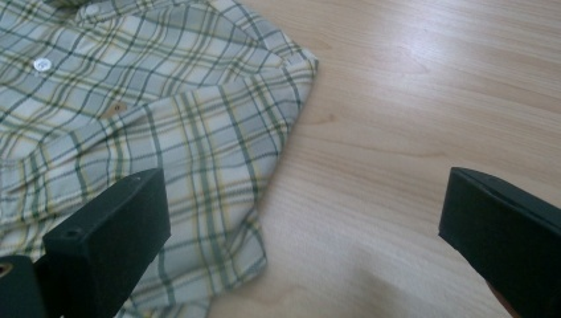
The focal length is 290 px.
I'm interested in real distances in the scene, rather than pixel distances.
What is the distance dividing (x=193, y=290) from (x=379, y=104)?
0.15m

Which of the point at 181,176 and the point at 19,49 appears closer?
the point at 181,176

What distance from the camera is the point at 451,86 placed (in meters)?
0.19

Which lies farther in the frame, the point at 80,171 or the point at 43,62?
the point at 43,62

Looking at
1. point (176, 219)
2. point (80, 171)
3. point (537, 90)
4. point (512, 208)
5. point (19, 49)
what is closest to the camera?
point (512, 208)

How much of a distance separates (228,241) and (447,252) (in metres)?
0.10

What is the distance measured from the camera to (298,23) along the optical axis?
0.716 feet

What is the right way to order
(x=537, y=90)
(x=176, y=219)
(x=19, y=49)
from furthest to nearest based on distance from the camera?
(x=19, y=49) → (x=537, y=90) → (x=176, y=219)

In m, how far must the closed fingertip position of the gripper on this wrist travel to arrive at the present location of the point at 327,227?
0.04

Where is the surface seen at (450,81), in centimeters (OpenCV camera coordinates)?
(11.2, -5.1, 18.8)

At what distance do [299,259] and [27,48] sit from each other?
0.24 meters

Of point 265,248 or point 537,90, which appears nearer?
point 265,248

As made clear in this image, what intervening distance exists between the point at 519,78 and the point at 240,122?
18.5 cm

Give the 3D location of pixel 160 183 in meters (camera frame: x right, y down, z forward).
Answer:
(-0.034, 0.007, 0.082)

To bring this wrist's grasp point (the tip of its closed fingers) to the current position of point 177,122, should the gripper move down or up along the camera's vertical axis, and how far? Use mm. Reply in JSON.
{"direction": "up", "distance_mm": 28}

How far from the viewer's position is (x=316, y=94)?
7.25 inches

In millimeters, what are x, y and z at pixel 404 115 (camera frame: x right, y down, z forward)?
(76, -26, 175)

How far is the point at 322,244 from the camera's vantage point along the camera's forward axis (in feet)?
0.46

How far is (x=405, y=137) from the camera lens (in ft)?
0.55

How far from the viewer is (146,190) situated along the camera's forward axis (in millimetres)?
75

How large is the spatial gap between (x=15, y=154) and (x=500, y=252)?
0.22 meters

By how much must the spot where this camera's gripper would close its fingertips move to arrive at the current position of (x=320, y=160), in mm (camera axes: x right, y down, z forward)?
(14, -5, 49)

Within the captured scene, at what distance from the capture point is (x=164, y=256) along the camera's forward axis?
0.12 m

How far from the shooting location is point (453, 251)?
0.14 metres

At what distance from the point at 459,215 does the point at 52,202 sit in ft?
0.57

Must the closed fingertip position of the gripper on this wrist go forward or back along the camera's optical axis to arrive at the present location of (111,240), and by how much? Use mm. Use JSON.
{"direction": "back", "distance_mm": 50}

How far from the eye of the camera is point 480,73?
0.19m
